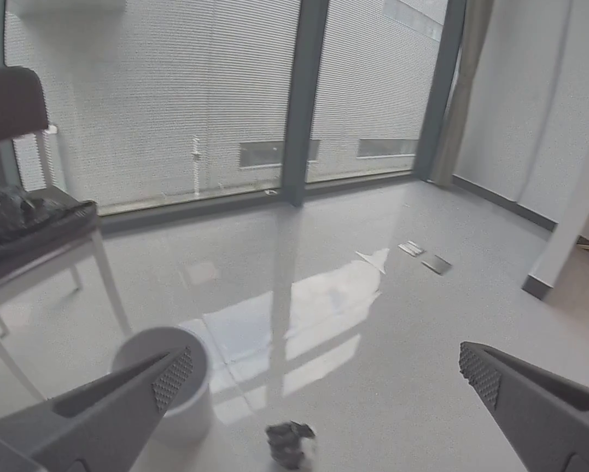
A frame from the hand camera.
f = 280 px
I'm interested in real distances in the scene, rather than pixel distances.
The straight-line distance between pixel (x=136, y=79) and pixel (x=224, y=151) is 2 feet.
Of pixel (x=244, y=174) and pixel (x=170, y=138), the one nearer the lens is pixel (x=170, y=138).
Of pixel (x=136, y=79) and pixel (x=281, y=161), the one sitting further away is pixel (x=281, y=161).
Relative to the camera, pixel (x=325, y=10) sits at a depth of 4 feet.
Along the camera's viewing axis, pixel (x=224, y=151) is 5 feet out.
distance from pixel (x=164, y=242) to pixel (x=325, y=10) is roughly 5 feet
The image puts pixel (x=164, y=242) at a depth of 4 feet.
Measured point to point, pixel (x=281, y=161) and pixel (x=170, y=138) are 2 feet apart.
